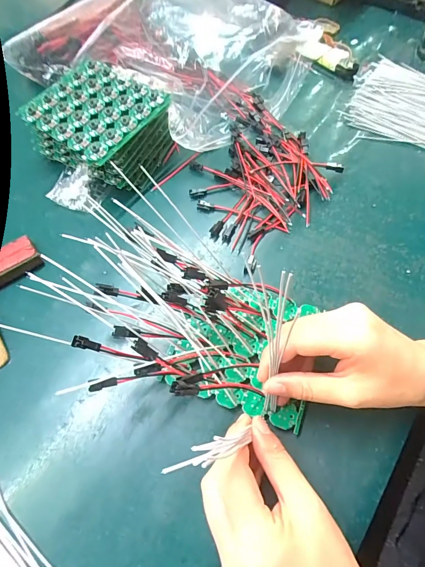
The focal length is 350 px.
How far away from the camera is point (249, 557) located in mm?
183

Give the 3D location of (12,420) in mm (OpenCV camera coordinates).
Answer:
(-161, 110, 283)

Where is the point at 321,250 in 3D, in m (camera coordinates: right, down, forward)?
(0.110, -0.033, 0.354)

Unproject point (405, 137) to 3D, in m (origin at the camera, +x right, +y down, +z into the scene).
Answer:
(0.231, -0.175, 0.420)

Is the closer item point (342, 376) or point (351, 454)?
point (342, 376)

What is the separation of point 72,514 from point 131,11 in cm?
44.6

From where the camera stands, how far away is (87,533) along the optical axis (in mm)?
248

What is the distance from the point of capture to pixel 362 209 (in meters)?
0.373

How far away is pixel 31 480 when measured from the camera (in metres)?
0.262

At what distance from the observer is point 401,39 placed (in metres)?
0.505

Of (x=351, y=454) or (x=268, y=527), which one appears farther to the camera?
(x=351, y=454)

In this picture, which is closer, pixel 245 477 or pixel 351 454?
pixel 245 477

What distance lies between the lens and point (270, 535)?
186mm

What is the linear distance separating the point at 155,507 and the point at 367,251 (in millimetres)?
293

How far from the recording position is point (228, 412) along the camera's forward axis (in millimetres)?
285

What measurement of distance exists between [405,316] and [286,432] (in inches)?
6.05

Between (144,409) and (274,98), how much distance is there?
39.6cm

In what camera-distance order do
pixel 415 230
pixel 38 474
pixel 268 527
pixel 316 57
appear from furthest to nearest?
pixel 316 57, pixel 415 230, pixel 38 474, pixel 268 527

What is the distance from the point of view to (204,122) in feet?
1.404

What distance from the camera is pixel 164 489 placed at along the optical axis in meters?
0.259

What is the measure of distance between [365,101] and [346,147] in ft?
0.251

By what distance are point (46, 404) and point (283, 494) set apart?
19.6 cm

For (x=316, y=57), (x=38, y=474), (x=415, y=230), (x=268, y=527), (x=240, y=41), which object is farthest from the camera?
(x=316, y=57)
